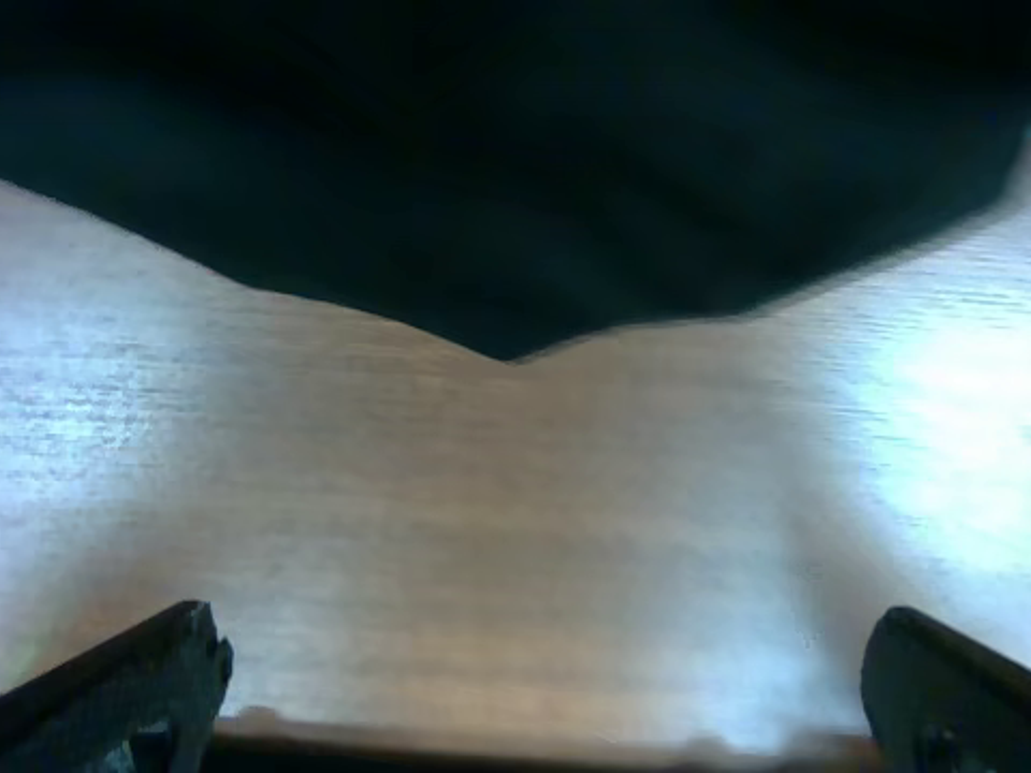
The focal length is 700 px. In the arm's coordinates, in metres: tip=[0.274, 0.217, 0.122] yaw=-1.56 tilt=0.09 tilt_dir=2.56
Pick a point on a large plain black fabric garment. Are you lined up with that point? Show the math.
Large plain black fabric garment: at (523, 174)
Where the gripper would land: (568, 292)
Error right in the image ≈ -0.013 m
Error up in the image ≈ 0.035 m
Image right, in the arm's axes = (cos(yaw), sin(yaw)) = (cos(-1.56), sin(-1.56)) = (0.011, -1.000)
Image up, in the arm's axes = (-sin(yaw), cos(yaw)) = (1.000, 0.011)
Move = error right · image right + error up · image up = -0.013 · (0.011, -1.000) + 0.035 · (1.000, 0.011) = (0.035, 0.013) m
New position = tip + move = (0.274, 0.217) + (0.035, 0.013) = (0.309, 0.230) m
Distance to move = √(0.035² + 0.013²) = 0.037 m
Lined up (within 0.02 m)? 0.037 ≥ 0.02, so no
